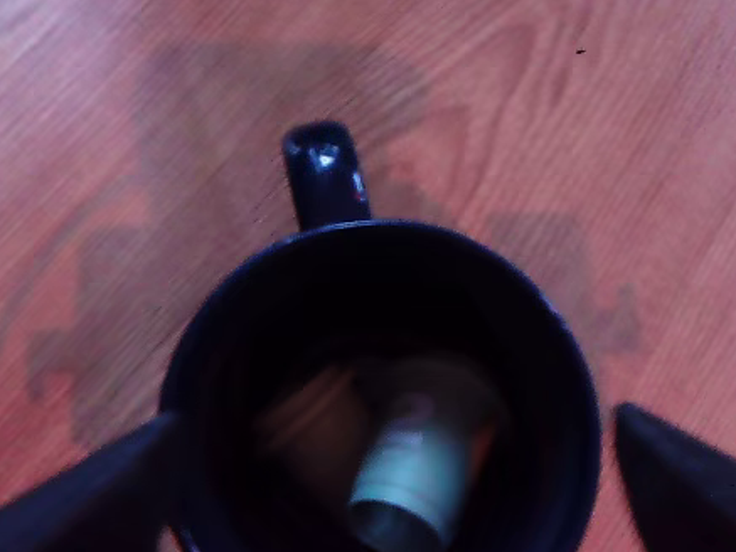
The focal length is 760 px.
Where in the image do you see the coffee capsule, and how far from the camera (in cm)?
(411, 478), 19.7 cm

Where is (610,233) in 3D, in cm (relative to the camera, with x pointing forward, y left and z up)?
(25.0, -7.9, 1.4)

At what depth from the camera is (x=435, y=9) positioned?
0.27m

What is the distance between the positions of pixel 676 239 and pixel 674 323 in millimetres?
28

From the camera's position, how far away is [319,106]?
25.9 cm

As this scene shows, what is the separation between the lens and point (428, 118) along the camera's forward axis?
0.26 meters

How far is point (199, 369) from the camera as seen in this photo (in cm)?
15.1

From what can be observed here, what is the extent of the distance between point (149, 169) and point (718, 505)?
0.667 feet

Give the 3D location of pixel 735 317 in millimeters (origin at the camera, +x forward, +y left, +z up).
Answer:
(245, -116, -13)

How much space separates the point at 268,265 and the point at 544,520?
0.07 metres

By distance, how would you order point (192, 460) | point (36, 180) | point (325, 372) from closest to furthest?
1. point (192, 460)
2. point (325, 372)
3. point (36, 180)

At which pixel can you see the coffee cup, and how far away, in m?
(208, 357), 0.153 m

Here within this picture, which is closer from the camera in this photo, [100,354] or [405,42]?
[100,354]

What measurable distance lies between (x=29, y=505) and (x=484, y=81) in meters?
0.21

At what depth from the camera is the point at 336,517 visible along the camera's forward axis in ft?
0.74

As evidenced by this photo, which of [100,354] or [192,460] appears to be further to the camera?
[100,354]

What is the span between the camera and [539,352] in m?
0.16

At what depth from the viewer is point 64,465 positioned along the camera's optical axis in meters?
0.23

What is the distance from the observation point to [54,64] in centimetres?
26.0

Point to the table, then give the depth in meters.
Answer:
(694, 69), 0.264 meters
